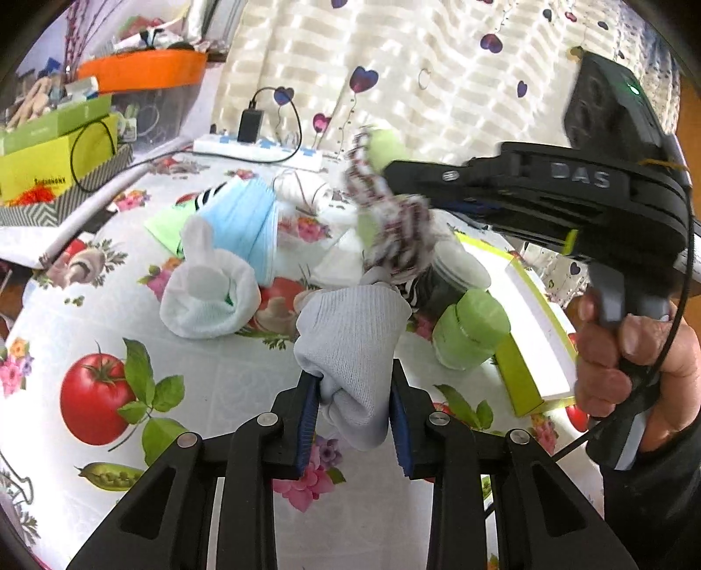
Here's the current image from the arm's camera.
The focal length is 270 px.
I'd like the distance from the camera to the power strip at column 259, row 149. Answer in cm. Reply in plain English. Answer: The power strip at column 259, row 149 sits 42.2 cm from the camera.
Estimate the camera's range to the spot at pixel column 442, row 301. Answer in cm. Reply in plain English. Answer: Looking through the camera, the spot at pixel column 442, row 301 is about 25.0 cm away.
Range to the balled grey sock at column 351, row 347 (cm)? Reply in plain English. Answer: The balled grey sock at column 351, row 347 appears at a camera distance of 9.7 cm.
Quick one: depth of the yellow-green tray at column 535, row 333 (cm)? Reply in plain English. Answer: Looking through the camera, the yellow-green tray at column 535, row 333 is about 32.1 cm away.
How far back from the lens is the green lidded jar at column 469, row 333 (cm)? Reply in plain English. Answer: The green lidded jar at column 469, row 333 appears at a camera distance of 19.9 cm.
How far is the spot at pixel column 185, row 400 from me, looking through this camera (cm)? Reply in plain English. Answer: The distance from the camera to the spot at pixel column 185, row 400 is 13.6 cm.
